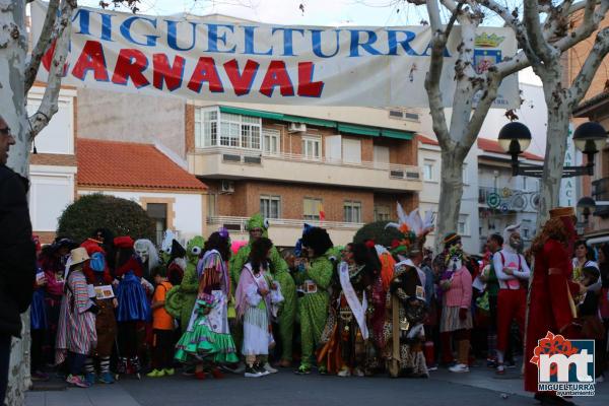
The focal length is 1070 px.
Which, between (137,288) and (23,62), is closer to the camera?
(23,62)

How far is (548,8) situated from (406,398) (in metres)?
6.02

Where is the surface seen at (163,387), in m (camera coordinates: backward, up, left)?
(-12.68, -2.19, 1.67)

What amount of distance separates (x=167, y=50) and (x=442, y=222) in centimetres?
479

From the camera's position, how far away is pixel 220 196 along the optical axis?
5247cm

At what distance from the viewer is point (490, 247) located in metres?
16.1

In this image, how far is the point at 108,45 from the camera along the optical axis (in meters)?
14.0

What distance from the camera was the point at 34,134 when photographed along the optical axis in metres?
11.6

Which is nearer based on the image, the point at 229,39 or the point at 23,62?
the point at 23,62

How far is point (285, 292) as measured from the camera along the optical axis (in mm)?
15016

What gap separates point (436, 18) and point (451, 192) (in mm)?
2614

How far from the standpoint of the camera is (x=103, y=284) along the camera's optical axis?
13.1 metres

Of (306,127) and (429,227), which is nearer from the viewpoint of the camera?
(429,227)

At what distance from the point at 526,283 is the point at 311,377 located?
3.12 metres

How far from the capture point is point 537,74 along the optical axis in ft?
44.1

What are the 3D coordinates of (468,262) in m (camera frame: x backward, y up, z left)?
(-16.91, -0.94, -2.60)

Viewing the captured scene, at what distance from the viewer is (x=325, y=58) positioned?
14938 mm

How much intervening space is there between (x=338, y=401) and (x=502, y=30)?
22.3 ft

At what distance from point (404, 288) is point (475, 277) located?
298 cm

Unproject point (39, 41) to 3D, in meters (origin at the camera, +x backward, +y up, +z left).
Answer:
(-11.52, 1.75, 2.87)

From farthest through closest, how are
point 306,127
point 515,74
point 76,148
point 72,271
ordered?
1. point 306,127
2. point 76,148
3. point 515,74
4. point 72,271

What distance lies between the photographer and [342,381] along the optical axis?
1331cm

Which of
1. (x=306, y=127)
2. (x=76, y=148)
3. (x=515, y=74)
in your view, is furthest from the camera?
(x=306, y=127)
